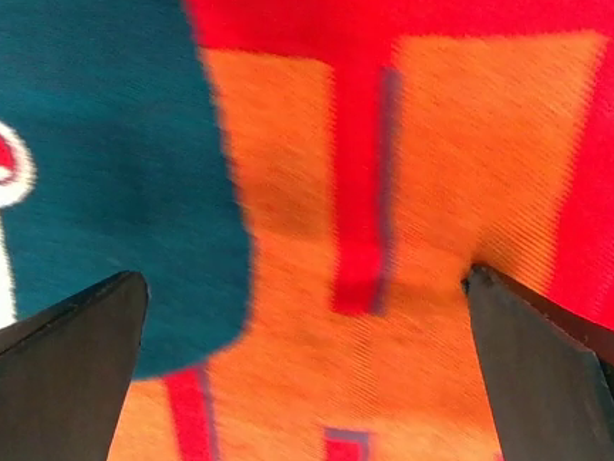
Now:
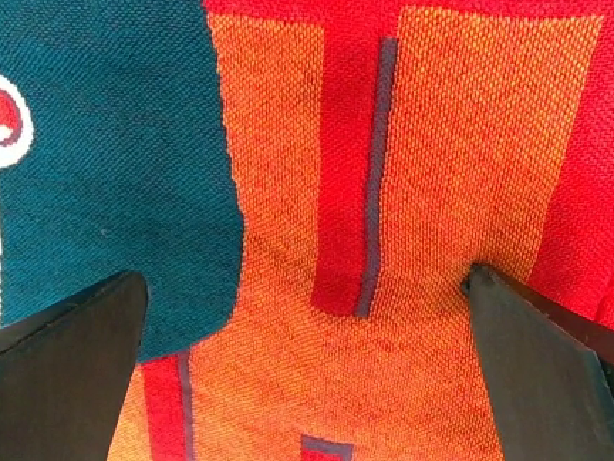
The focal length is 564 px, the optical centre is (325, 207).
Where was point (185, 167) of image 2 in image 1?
[193, 196]
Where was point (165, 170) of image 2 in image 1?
[172, 200]
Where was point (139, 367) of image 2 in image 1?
[161, 381]
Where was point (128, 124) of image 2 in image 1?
[131, 159]
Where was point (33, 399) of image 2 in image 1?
on the gripper
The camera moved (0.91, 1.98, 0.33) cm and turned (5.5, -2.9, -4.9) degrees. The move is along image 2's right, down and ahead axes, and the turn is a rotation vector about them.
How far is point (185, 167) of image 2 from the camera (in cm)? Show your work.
In image 1: (193, 196)
Lens distortion: small
Without the rotation = (193, 196) rotated by (-5.5, 2.9, 4.9) degrees = (222, 240)
Parallax in y = 240 − 167 = 73 px
Pixels from centre = 240 − 207 = 33 px
Depth = (focal length × move down − pixels from centre × move ahead) / parallax = (564 × 1.98 − 33 × 0.33) / 73 = (1116.72 − 10.89) / 73 = 1105.83 / 73 = 15.1 cm
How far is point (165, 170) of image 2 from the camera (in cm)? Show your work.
In image 1: (172, 200)
Lens distortion: small
Without the rotation = (172, 200) rotated by (-5.5, 2.9, 4.9) degrees = (201, 242)
Parallax in y = 242 − 170 = 72 px
Pixels from centre = 242 − 207 = 35 px
Depth = (focal length × move down − pixels from centre × move ahead) / parallax = (564 × 1.98 − 35 × 0.33) / 72 = (1116.72 − 11.55) / 72 = 1105.17 / 72 = 15.3 cm
